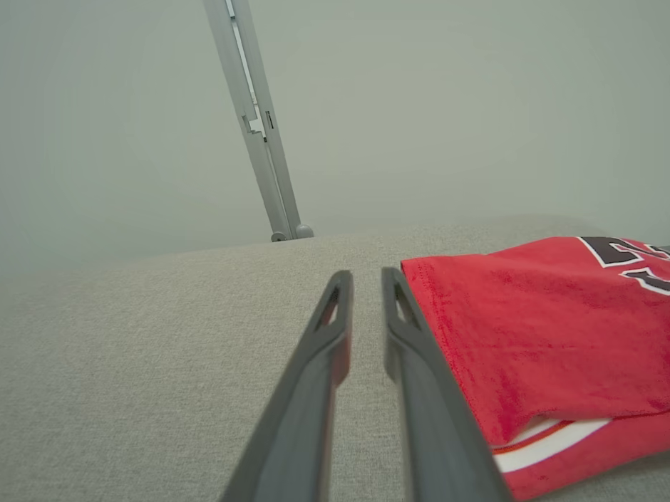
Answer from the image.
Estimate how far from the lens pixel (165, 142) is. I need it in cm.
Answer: Approx. 75.2cm.
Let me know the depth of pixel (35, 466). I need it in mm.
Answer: Approx. 257mm.
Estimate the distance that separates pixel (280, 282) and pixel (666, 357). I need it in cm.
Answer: Approx. 33.3cm.
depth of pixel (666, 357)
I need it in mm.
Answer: Approx. 182mm.
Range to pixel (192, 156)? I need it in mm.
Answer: Approx. 762mm.
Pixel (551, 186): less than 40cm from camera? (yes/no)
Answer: No.
